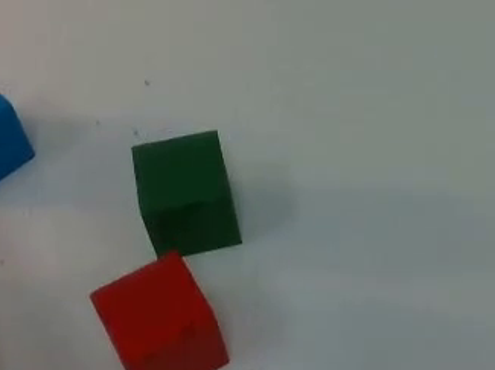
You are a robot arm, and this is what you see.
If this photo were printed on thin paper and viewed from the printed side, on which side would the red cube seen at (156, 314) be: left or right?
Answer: Left
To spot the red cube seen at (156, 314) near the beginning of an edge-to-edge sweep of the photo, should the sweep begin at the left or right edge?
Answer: Left
